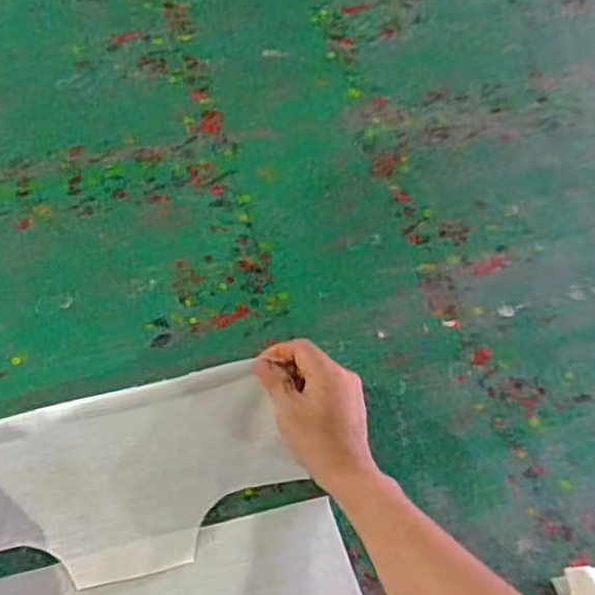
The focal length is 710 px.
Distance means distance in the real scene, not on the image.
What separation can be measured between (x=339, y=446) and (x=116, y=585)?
0.200 metres

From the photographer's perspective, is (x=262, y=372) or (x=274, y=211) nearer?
(x=262, y=372)

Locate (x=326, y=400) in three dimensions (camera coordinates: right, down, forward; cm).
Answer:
(2.0, 7.8, 53.9)

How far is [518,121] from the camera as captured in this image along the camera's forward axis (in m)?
0.838

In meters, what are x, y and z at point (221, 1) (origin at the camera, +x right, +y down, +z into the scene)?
(-0.092, -0.338, 0.845)

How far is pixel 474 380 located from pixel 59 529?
381 mm

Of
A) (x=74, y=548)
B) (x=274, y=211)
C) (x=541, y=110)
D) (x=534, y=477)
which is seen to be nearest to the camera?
(x=74, y=548)

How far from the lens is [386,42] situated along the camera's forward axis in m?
0.879

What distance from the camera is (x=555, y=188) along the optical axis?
793mm

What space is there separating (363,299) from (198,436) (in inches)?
8.36

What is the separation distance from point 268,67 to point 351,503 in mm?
499

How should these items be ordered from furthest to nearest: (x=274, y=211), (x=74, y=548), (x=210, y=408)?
(x=274, y=211) > (x=210, y=408) > (x=74, y=548)

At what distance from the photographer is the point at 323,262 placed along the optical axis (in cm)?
69.6

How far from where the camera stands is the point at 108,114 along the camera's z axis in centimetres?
73.5

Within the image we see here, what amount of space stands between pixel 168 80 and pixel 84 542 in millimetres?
498

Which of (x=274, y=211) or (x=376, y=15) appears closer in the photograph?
(x=274, y=211)

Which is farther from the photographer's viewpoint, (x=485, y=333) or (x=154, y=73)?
(x=154, y=73)

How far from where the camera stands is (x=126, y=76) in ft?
2.509

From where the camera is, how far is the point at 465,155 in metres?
0.797

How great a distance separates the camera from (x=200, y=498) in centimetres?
55.1

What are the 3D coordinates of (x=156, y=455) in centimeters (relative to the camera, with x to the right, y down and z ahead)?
(-11.3, 12.7, 55.0)

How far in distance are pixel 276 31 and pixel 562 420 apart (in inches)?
20.16

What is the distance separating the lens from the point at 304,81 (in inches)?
31.71
